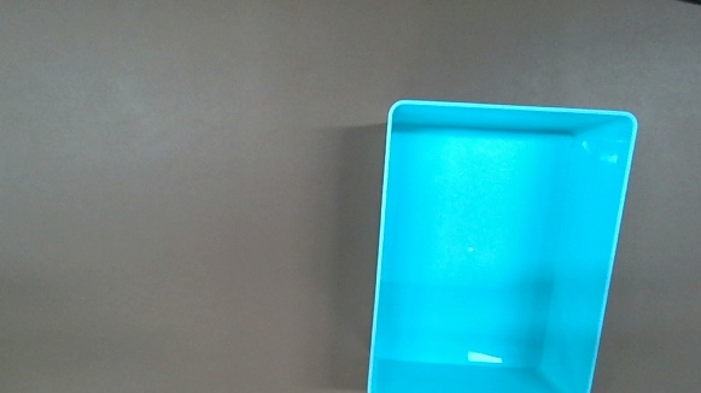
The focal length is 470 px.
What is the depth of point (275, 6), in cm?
53.1
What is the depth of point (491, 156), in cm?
55.3
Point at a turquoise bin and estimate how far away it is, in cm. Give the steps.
Location: (504, 194)
Endpoints: (379, 248), (611, 265)
Size in the image = √((611 - 379)² + (265 - 248)²) = 233 px
Real size ≈ 25.1 cm
Depth = focal length × real size / size in the image = 470 × 25.1 / 233 = 50.6 cm
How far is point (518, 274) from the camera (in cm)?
58.0
